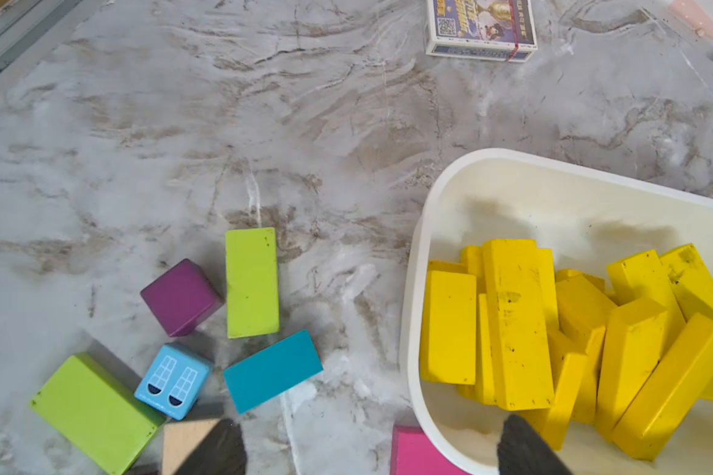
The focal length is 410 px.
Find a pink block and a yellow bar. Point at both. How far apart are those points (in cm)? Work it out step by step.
Pink block: at (422, 471), depth ≈ 23.9 cm
Yellow bar: at (655, 414), depth ≈ 24.5 cm
Gap across the image ≈ 14.2 cm
Depth gap = 24.5 - 23.9 = 0.6 cm
Total distance = √(gap across the image² + depth gap²) = √(14.2² + 0.6²) = 14.2 cm
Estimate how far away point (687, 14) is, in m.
0.399
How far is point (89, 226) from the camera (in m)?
0.245
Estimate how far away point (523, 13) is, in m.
0.320
